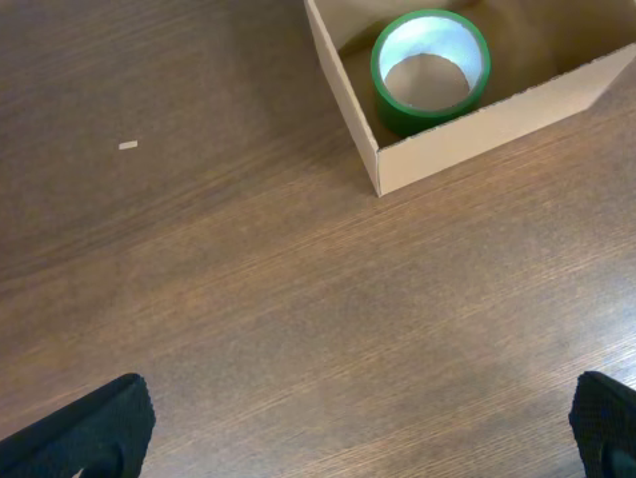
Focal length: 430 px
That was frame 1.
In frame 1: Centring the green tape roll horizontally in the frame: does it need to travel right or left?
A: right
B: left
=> B
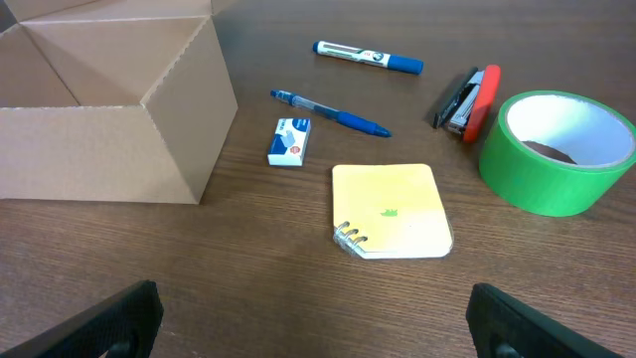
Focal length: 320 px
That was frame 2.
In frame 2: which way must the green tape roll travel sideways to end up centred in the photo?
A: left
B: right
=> A
